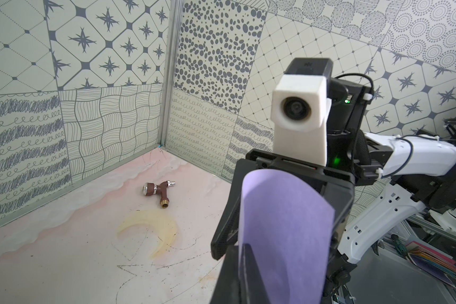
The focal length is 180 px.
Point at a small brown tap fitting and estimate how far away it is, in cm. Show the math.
Pixel: (150, 188)
Edge pixels: (143, 186), (166, 194)
Size in the image = sqrt((166 - 143)**2 + (194 - 186)**2) = 24 px
Real size ~ 7.5 cm
Depth = focal length * real size / size in the image = 180 * 7.5 / 24 = 56.2 cm
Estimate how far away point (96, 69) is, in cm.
50.5
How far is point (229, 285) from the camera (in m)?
0.067
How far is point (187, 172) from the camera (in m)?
0.754
